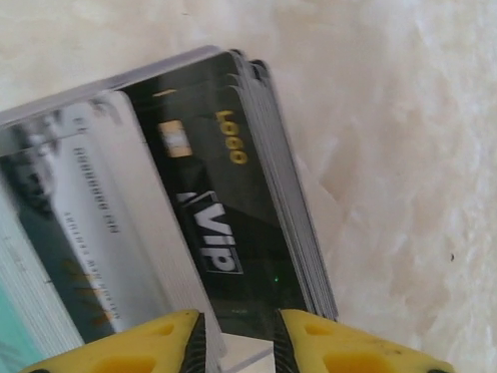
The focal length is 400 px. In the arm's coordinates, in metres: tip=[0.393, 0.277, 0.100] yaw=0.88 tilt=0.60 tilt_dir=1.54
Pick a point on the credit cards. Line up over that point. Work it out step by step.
Credit cards: pixel (209, 207)
Where the gripper would land: (200, 293)
Offset right in the picture ≈ 0.006 m
Offset up in the picture ≈ 0.024 m
Picture right, in the arm's axes = (cos(yaw), sin(yaw)) = (cos(0.88), sin(0.88)) = (0.637, 0.771)
Picture up, in the arm's axes = (-sin(yaw), cos(yaw)) = (-0.771, 0.637)
Move = offset right × picture right + offset up × picture up = 0.006 × (0.637, 0.771) + 0.024 × (-0.771, 0.637) = (-0.015, 0.020) m
Goal = tip + move = (0.393, 0.277) + (-0.015, 0.020) = (0.378, 0.297) m
Length of the move = √((-0.015)² + 0.020²) = 0.025 m
Lined up to begin with (within 0.02 m)? 0.025 ≥ 0.02, so no
